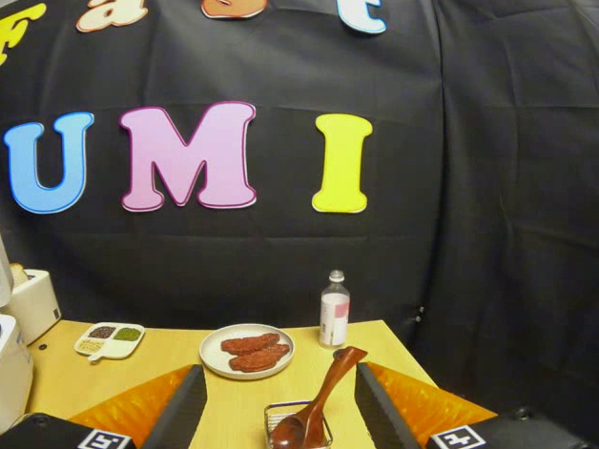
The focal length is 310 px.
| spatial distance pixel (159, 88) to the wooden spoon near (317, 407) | 85.0 centimeters |
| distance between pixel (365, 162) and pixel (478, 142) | 36.1 centimeters |
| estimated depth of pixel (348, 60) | 77.9 centimeters |
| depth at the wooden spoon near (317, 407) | 29.9 centimeters |
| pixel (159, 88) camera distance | 67.4 centimeters |
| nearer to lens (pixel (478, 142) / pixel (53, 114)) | pixel (53, 114) |
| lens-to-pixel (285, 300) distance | 84.9 centimeters |
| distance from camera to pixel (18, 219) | 60.2 centimeters |
